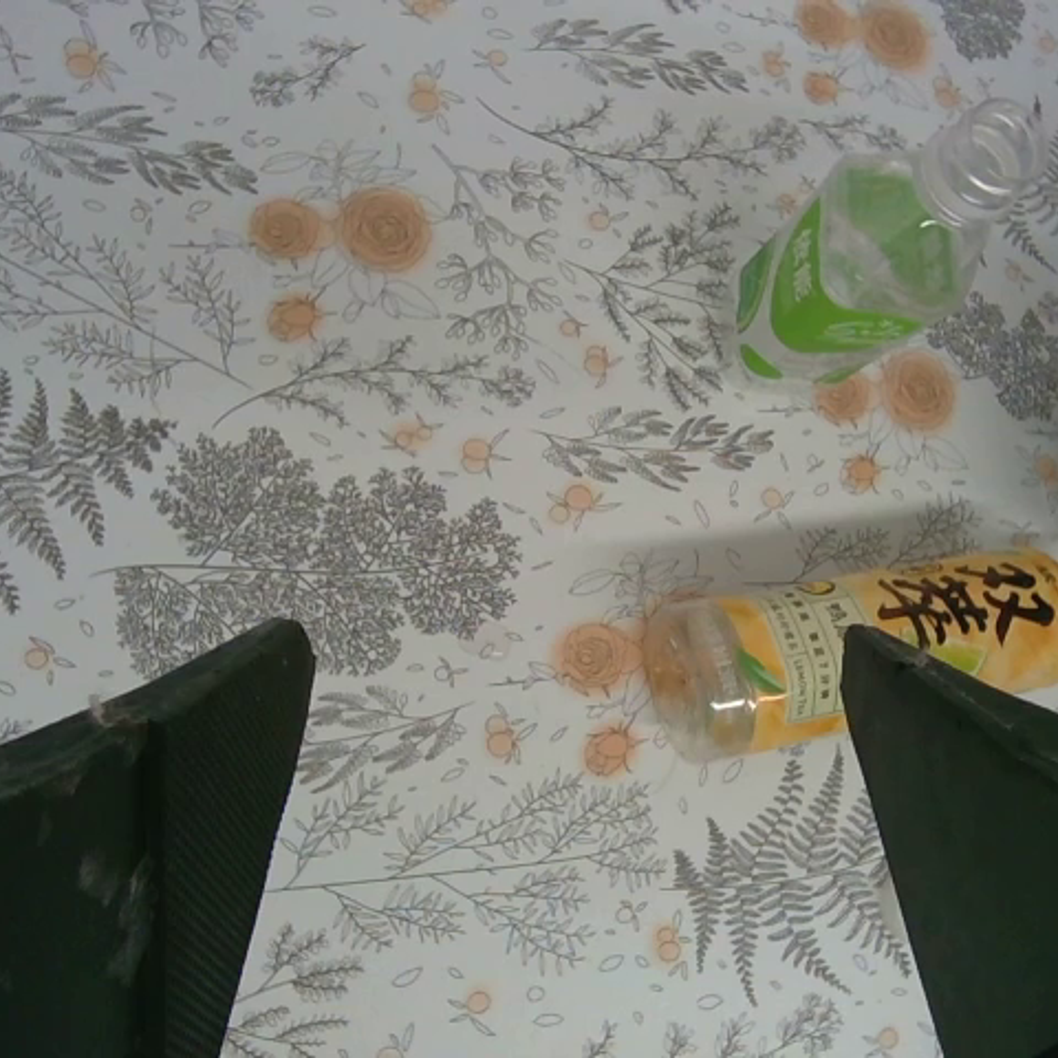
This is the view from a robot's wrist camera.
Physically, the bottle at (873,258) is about 13 cm in length.
